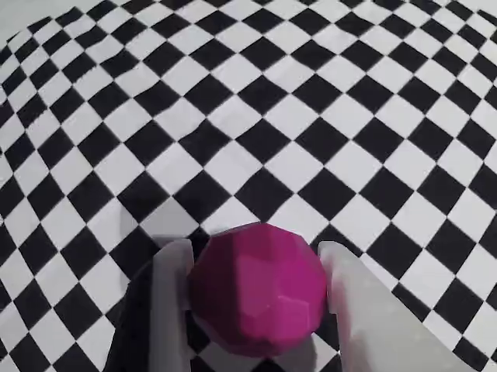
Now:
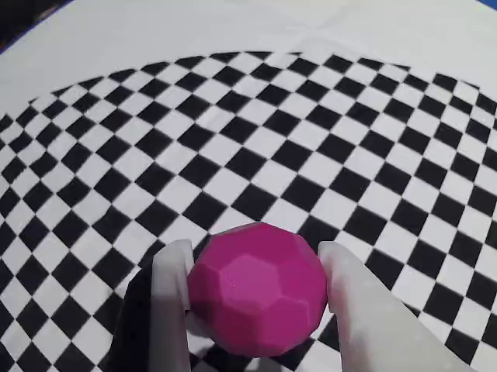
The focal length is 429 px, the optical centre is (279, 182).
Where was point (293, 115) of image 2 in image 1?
[419, 52]
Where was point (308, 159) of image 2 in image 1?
[436, 103]
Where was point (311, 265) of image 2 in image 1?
on the gripper
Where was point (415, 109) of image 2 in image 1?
out of view
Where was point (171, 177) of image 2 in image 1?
[282, 96]
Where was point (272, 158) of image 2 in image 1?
[399, 94]
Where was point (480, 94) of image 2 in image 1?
out of view
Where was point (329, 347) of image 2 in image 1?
[444, 320]
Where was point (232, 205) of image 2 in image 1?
[354, 140]
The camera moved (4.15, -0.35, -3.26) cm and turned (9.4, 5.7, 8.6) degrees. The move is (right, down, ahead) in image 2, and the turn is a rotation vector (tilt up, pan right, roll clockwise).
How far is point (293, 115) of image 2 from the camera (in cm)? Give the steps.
Same point in image 1: (419, 52)
Lens distortion: too large to triangulate
Estimated depth ≈ 28.5 cm
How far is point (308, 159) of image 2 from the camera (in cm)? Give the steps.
Same point in image 1: (436, 103)
Lens distortion: too large to triangulate
Estimated depth ≈ 26.3 cm
